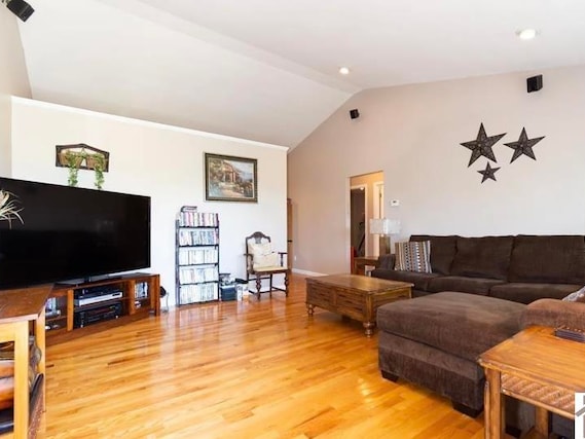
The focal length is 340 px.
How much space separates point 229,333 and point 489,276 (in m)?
2.96

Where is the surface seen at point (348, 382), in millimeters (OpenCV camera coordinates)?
(377, 1103, 2297)

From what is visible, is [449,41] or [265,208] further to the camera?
[265,208]

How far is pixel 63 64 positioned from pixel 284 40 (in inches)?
101

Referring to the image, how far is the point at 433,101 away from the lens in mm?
4830

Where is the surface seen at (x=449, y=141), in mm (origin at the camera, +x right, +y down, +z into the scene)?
(2190, -1086, 4679)

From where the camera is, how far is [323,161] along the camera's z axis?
6.79m

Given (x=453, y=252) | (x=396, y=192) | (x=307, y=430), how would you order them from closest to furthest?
(x=307, y=430)
(x=453, y=252)
(x=396, y=192)

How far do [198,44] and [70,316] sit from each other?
3271mm

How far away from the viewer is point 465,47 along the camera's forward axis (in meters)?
3.39

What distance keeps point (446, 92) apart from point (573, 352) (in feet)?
14.1

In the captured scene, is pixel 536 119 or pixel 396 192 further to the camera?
pixel 396 192

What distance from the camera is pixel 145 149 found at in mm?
4520

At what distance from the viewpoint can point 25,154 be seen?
147 inches

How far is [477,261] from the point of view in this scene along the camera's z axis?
401cm

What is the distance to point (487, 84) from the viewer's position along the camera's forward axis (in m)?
4.25

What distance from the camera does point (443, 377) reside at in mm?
1953

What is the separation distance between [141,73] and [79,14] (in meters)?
0.92

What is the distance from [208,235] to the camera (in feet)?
15.8

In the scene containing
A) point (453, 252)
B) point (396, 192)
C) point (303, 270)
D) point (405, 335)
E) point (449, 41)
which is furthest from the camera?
point (303, 270)

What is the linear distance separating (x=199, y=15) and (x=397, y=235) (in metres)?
3.93

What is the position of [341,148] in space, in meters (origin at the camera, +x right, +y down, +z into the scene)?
(0.93, -1.33, 6.38)

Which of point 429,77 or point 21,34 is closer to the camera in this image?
point 21,34
